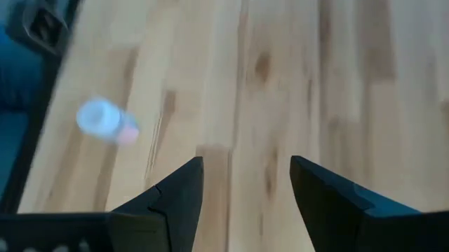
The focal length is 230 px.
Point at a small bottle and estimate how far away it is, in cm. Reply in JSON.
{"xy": [105, 122], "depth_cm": 20.0}
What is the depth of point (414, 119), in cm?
24.4
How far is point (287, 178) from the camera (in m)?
0.236
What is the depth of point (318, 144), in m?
0.243
